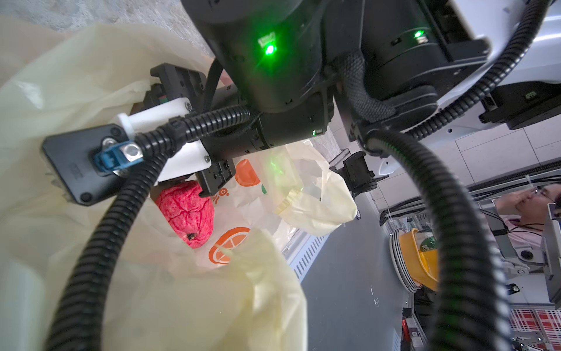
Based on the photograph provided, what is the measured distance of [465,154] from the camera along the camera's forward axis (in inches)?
24.00

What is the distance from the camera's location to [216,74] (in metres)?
0.130

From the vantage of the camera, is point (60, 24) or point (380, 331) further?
point (380, 331)

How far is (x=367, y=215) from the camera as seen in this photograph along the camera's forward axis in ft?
2.270

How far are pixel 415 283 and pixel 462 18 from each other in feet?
2.650

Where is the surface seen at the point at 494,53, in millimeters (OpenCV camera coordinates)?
(124, -68, 109)

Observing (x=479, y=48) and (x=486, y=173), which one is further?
(x=486, y=173)

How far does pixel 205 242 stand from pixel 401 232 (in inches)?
30.27

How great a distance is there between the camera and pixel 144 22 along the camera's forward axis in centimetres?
30.9

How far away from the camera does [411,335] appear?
61.4cm

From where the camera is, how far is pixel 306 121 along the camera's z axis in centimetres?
14.9

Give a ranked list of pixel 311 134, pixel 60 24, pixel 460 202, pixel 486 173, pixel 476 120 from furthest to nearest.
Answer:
pixel 486 173 > pixel 476 120 > pixel 60 24 > pixel 311 134 > pixel 460 202

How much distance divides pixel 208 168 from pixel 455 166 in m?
0.790

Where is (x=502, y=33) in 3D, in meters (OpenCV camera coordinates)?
(0.127, -0.078, 0.109)

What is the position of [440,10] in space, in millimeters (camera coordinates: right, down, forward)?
(94, -91, 109)

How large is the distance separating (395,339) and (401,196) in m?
0.435

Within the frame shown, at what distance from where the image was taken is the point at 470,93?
0.116 metres

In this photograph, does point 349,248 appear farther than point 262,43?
Yes

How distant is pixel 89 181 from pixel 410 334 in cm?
86.3

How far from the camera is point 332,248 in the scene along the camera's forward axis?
0.473m

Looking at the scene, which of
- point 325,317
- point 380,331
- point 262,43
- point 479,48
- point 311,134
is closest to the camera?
point 262,43

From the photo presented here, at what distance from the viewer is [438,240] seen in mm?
50

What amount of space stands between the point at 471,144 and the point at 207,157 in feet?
2.604
